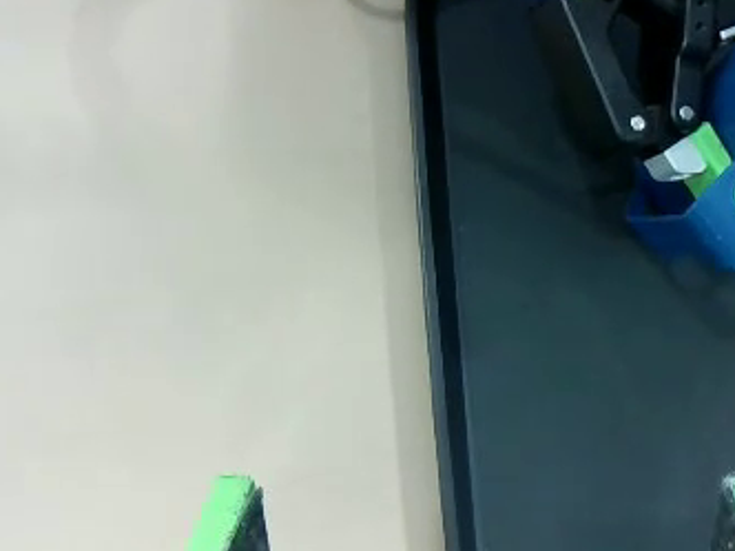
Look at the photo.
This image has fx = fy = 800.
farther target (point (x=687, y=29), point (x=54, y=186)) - Point (x=54, y=186).
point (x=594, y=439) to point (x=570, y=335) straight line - 4.2 centimetres.
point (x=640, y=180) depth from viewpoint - 29.8 centimetres.
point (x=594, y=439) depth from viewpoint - 30.0 centimetres.
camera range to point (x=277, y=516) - 28.8 centimetres.
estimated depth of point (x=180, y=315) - 29.6 centimetres.
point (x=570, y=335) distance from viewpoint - 30.5 centimetres.
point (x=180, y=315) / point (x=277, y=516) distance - 8.3 centimetres.
